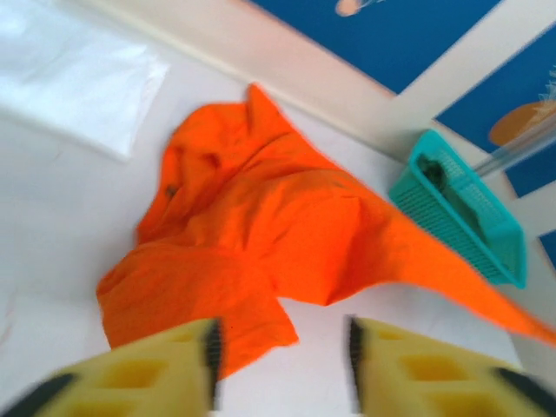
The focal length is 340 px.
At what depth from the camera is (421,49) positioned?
669mm

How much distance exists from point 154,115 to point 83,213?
0.639 feet

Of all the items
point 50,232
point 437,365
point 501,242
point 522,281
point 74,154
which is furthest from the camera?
point 501,242

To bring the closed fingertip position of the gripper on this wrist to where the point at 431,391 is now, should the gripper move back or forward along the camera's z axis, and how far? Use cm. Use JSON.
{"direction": "back", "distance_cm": 3.6}

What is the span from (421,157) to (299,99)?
315mm

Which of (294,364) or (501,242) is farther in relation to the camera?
(501,242)

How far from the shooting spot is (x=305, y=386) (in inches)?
16.68

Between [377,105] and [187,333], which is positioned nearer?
[187,333]

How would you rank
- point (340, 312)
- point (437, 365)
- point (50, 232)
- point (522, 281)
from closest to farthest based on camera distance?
point (437, 365) < point (50, 232) < point (340, 312) < point (522, 281)

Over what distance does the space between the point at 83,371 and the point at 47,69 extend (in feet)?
1.530

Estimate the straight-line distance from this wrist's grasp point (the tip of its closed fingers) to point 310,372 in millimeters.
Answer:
389

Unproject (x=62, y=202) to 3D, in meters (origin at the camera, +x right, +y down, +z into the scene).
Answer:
(-0.237, -0.006, 0.373)

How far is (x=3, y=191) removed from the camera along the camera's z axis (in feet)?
1.137

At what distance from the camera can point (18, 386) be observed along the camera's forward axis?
0.926 ft

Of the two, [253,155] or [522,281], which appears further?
[522,281]

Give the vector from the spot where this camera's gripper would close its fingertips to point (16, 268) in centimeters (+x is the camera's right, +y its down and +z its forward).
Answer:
(-25.0, 2.3, 22.7)

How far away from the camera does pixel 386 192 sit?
0.769 m

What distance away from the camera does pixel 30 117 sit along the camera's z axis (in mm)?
378

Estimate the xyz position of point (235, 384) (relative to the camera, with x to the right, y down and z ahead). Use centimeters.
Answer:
(-4.8, 19.7, 37.9)

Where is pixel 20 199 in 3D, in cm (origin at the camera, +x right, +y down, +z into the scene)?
(-26.8, -0.9, 35.1)

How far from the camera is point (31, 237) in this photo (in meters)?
0.340

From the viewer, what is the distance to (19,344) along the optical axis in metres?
0.295

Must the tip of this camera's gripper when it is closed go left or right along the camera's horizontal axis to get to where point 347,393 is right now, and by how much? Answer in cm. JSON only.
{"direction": "right", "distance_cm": 9.1}

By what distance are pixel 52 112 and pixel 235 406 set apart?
0.390m

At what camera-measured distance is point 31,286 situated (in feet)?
1.050

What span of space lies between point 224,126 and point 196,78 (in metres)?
0.113
